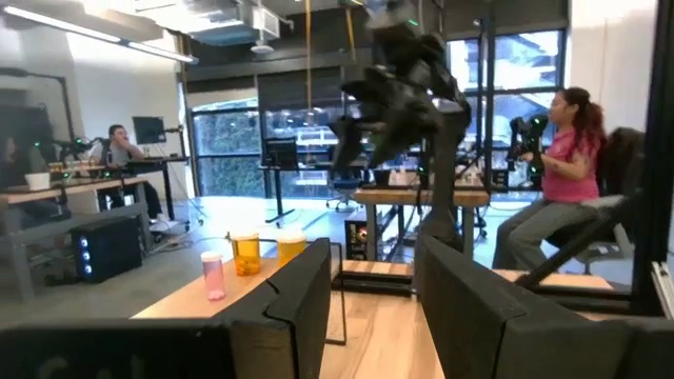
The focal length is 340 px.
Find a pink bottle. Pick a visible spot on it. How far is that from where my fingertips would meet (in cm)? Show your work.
Where the fingertips would meet: at (372, 252), depth ≈ 11.0 cm
Pink bottle: at (212, 258), depth ≈ 44.2 cm
Ahead = object depth - fingertip depth = 44.2 - 11.0 = 33.2 cm
Right of the fingertips ≈ -17.7 cm
Down from the fingertips ≈ 6.6 cm
Total distance = sqrt(ahead^2 + right^2 + down^2) = sqrt(33.2^2 + (-17.7)^2 + 6.6^2) = 38.2 cm
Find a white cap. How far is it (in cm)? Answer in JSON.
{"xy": [291, 236], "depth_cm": 50.0}
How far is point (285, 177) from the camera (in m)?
4.797
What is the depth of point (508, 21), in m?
4.009
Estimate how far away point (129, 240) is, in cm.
317.5
